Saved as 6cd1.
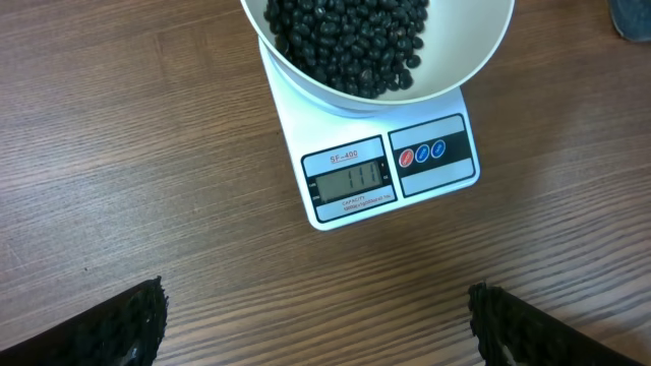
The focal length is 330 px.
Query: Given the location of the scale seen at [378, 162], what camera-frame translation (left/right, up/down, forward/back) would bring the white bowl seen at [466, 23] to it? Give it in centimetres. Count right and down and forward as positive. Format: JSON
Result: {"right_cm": -5.5, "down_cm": 9.4, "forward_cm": 3.8}
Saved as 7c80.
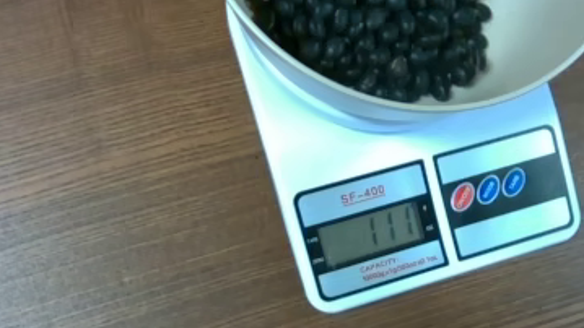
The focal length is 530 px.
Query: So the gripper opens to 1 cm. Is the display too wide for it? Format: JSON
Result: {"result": true}
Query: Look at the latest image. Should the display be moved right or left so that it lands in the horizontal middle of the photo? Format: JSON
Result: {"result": "left"}
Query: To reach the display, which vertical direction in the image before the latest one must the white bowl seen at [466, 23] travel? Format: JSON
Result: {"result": "down"}
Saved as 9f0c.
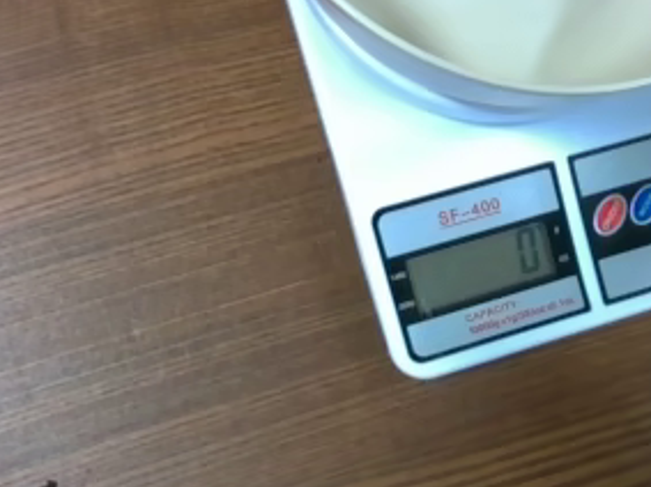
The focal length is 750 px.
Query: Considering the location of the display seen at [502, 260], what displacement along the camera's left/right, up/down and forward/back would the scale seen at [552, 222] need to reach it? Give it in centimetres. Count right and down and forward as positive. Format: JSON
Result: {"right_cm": -1.8, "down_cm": 1.4, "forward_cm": -0.2}
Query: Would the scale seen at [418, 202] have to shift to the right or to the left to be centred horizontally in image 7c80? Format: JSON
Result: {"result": "left"}
